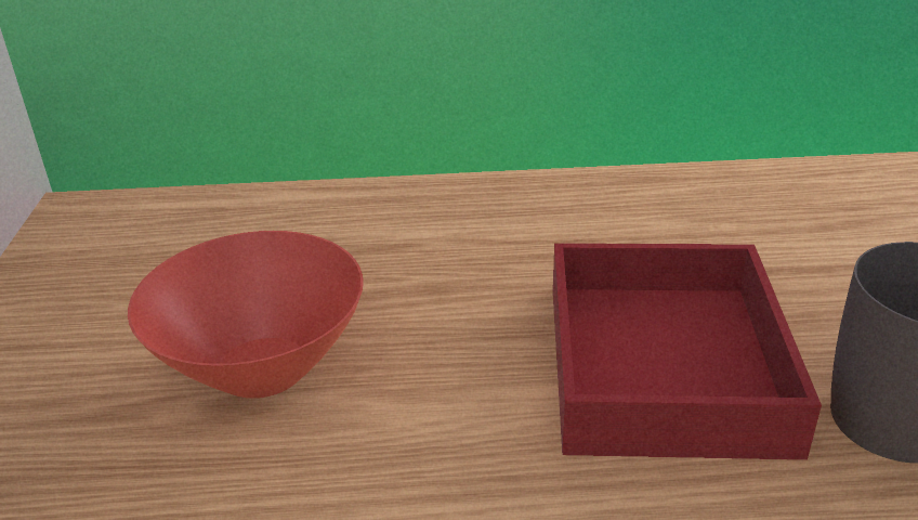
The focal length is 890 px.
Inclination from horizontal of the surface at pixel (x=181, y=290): 58 deg
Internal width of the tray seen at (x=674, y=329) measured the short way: 11.9 cm
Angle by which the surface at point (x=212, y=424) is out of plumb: 90 deg
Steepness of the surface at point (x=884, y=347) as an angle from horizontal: 90 deg
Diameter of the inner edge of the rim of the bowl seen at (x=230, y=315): 13.2 cm
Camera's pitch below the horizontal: 33 deg
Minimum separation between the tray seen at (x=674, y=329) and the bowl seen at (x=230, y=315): 11.6 cm
